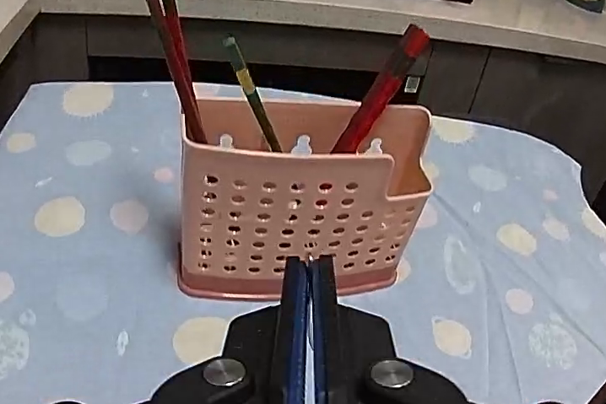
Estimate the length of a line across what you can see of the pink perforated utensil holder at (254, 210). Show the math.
Real size ≈ 17.6 cm
Edges: (181, 197), (423, 205)
Apparent size = √((423 − 181)² + (205 − 197)²) = 242 px
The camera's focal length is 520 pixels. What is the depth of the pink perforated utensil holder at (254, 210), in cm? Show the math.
Depth = focal length × real size ÷ apparent size = 520 × 17.6 ÷ 242 = 37.8 cm
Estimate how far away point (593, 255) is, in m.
0.501
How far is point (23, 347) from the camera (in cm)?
30.9
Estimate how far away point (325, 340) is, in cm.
9.2
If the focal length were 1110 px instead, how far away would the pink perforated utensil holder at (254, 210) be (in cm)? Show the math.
Depth = focal length × real size ÷ apparent size = 1110 × 17.6 ÷ 242 = 80.7 cm
